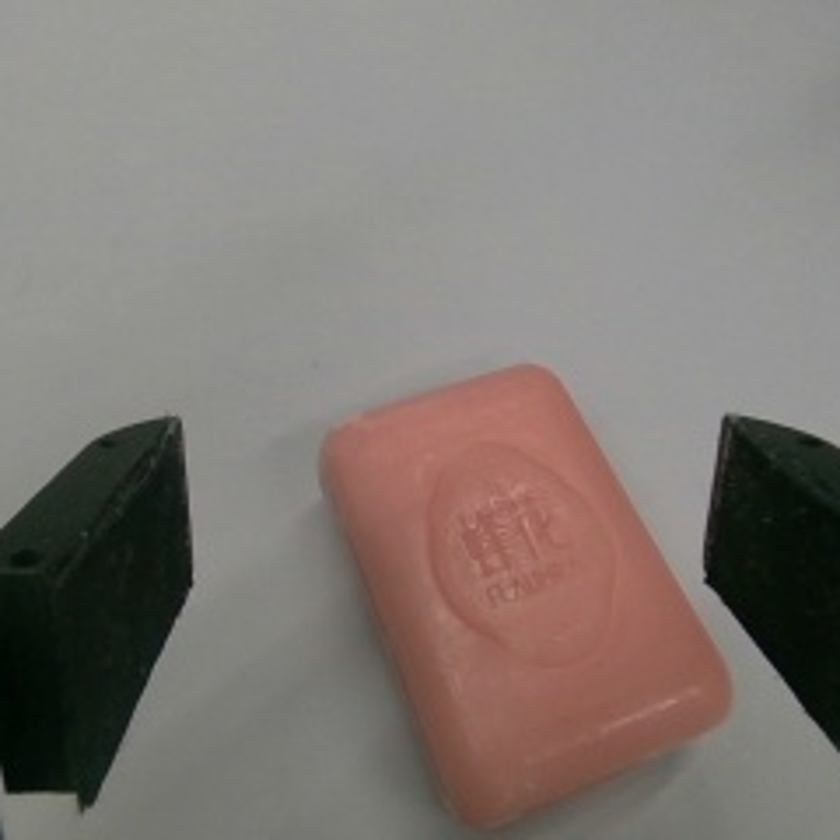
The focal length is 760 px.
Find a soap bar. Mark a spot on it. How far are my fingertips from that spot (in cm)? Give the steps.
Where the fingertips would meet: pixel (440, 463), depth ≈ 11.2 cm
Soap bar: pixel (544, 635), depth ≈ 12.5 cm
Forward = object depth − fingertip depth = 12.5 − 11.2 = 1.3 cm
Right of the fingertips ≈ 1.8 cm
Down from the fingertips ≈ 2.9 cm
Straight-line distance = √(forward² + right² + down²) = √(1.3² + 1.8² + 2.9²) = 3.7 cm
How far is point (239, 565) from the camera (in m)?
0.160
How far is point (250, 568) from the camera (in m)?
0.159
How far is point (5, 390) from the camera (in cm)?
17.9
